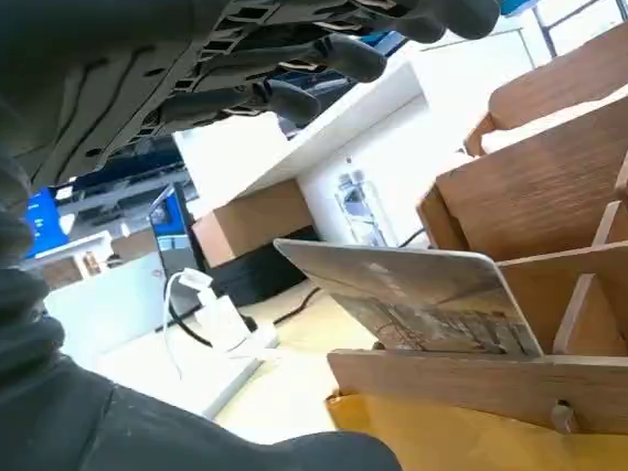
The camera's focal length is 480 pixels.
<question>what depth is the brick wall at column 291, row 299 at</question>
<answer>The camera can't see the brick wall from here.</answer>
<question>Please compute the straight-line distance between pixel column 556, row 265 and the picture card at column 410, row 296.</question>
<answer>37 mm</answer>
<question>Can you tell me which is farther away, pixel column 598, row 443 or pixel column 347, row 405?</question>
<answer>pixel column 347, row 405</answer>
<question>What's the z-distance of pixel column 471, row 265 from the camera?</question>
<answer>75 mm</answer>
